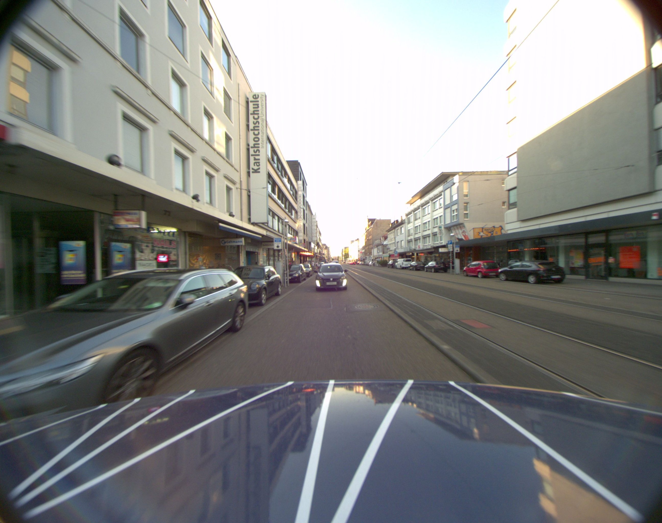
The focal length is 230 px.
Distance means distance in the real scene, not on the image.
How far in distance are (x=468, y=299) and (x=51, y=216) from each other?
526 inches

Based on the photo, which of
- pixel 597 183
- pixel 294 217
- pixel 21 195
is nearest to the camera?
pixel 21 195

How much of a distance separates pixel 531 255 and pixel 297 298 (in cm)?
2121

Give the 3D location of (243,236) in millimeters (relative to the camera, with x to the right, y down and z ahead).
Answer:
(-4865, -1521, 12657)

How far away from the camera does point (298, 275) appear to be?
17539 millimetres

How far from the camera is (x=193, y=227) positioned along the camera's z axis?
995cm

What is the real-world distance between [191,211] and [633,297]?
17.7 meters

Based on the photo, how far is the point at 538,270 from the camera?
14.2 m

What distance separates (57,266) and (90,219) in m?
1.50

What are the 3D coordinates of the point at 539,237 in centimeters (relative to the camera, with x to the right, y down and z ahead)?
(1599, -205, 1797)

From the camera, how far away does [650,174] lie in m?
12.1

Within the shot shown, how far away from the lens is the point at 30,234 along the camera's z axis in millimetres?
6333

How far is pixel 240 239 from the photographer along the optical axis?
572 inches

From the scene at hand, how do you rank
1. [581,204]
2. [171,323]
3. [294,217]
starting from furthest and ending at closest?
1. [294,217]
2. [581,204]
3. [171,323]

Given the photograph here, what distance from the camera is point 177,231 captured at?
982 cm

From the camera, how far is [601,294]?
10571 millimetres

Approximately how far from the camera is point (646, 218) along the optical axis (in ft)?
36.2

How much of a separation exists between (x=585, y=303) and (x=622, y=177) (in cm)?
1062

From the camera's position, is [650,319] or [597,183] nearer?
[650,319]

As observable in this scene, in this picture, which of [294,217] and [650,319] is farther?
[294,217]

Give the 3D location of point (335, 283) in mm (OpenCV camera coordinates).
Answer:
(205, 1035, 12715)

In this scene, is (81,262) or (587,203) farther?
(587,203)

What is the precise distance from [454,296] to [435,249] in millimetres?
27293
